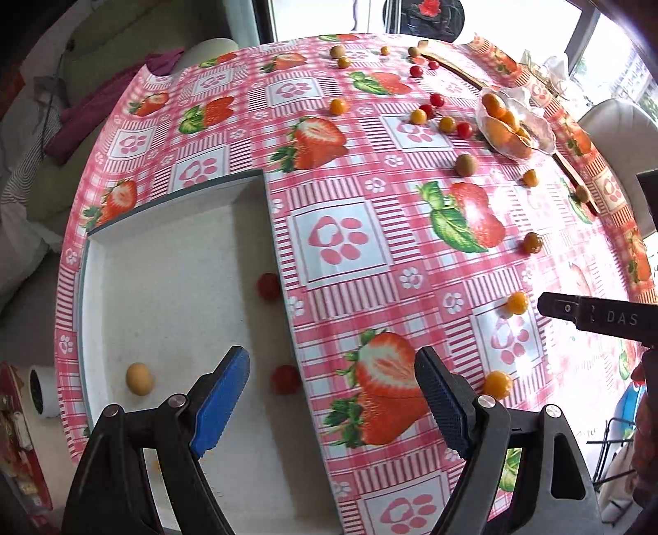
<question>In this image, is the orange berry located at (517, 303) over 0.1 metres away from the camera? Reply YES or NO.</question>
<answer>YES.</answer>
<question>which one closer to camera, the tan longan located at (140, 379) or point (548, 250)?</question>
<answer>The tan longan located at (140, 379).</answer>
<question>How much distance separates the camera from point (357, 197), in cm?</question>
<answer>Approx. 22 centimetres.</answer>
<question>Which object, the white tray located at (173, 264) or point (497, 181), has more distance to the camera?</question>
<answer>Point (497, 181).</answer>
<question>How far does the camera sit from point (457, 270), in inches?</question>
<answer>Approx. 8 inches.</answer>
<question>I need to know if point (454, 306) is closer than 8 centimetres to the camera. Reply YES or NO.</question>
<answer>NO.</answer>
